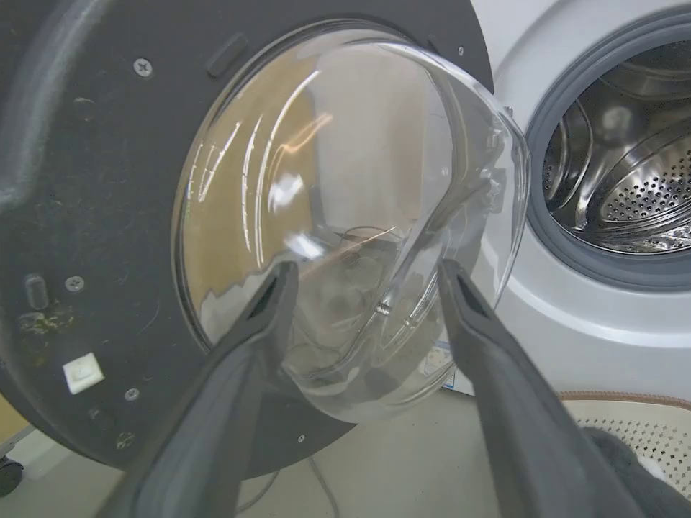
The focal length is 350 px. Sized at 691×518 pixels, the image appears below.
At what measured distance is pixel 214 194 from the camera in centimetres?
20.4

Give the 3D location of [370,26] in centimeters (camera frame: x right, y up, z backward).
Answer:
(1.7, 16.4, -24.0)

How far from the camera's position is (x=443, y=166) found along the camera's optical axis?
0.770ft

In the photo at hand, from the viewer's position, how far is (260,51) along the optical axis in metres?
0.200

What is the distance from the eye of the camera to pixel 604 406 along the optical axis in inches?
19.64

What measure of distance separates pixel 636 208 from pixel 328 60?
819mm

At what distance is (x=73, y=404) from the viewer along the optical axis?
7.67 inches

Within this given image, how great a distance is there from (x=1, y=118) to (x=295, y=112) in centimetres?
13.2

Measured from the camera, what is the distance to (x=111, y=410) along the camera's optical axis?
0.210m

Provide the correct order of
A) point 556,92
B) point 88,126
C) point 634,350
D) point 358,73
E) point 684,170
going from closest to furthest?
1. point 88,126
2. point 358,73
3. point 556,92
4. point 634,350
5. point 684,170

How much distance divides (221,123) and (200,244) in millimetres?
69

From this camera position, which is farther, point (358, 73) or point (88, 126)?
point (358, 73)

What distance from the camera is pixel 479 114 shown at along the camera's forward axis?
23.2 cm

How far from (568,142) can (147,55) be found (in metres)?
0.811

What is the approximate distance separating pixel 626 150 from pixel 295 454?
82.3 centimetres

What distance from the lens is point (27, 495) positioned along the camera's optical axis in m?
0.626

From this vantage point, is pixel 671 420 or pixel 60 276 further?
pixel 671 420

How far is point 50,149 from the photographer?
0.157 metres

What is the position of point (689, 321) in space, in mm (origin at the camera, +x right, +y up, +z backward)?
(471, -87, -432)

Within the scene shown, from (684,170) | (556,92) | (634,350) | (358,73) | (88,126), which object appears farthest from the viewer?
(684,170)

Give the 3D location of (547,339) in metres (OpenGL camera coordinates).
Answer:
(0.318, -0.129, -0.531)

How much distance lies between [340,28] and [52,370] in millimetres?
256
